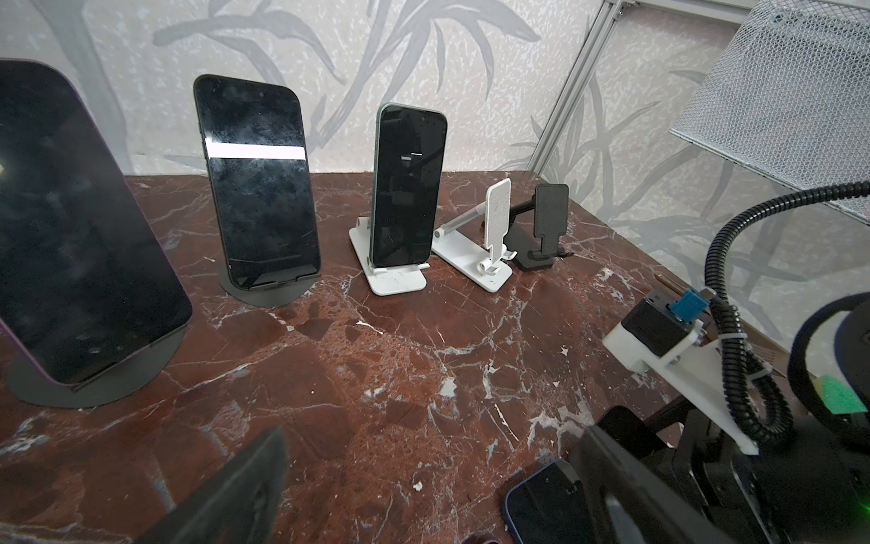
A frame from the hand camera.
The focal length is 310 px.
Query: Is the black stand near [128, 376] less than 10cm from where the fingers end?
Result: no
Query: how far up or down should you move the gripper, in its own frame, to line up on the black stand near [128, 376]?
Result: For the arm to point straight at the black stand near [128, 376], its up/down shift in the gripper's frame is 6.6cm down.
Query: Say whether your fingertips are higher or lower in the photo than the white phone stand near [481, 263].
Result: The fingertips are lower in the photo.
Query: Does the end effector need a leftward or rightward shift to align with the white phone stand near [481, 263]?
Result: To grasp the white phone stand near [481, 263], the jaws have to slide right.
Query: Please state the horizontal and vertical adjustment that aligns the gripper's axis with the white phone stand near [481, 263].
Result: To line the gripper up with the white phone stand near [481, 263] in its own frame, it should move 6.0cm to the right and 7.6cm down.
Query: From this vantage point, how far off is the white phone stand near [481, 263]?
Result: From the lens, the white phone stand near [481, 263] is about 37.9cm away.
